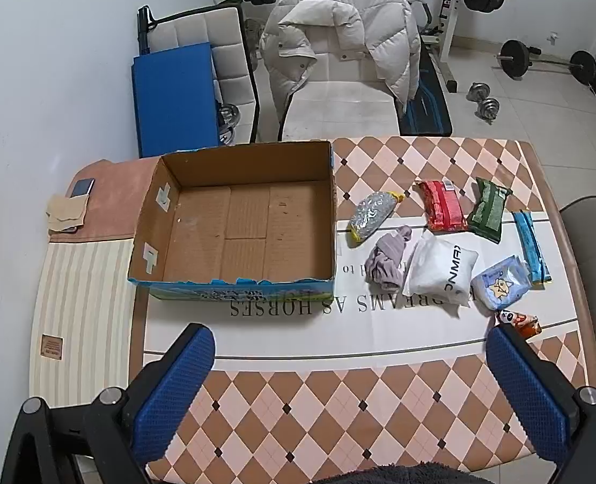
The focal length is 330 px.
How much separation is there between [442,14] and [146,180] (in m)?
2.01

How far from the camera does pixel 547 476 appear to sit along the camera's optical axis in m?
0.77

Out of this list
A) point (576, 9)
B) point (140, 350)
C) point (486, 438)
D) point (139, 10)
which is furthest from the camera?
point (576, 9)

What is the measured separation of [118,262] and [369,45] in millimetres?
1086

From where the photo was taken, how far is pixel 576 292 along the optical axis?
472 millimetres

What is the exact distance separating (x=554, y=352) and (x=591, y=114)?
238.7 centimetres

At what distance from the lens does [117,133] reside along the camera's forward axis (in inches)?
37.36

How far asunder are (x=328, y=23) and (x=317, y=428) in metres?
1.21

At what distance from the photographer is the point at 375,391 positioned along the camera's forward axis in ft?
1.55

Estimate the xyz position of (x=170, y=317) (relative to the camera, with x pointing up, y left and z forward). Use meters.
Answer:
(-0.138, 0.239, 0.565)

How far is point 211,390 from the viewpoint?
50.2 cm

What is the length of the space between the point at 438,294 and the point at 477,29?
2.39 meters

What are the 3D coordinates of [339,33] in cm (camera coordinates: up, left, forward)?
(77.2, -12.7, 103.6)

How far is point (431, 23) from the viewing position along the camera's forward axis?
178.0 centimetres

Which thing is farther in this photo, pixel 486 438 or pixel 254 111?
pixel 254 111

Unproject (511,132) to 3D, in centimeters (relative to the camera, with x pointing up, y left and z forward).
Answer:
(65.2, -124.0, 155.9)

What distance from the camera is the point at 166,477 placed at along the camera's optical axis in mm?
434

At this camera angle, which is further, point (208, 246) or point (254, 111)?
point (254, 111)

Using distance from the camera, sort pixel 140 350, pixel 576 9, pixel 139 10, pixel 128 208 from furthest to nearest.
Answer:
pixel 576 9
pixel 139 10
pixel 128 208
pixel 140 350

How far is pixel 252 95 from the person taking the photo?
1.20m

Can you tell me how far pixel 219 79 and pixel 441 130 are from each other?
1.09 metres

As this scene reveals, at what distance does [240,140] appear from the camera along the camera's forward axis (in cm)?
113.5
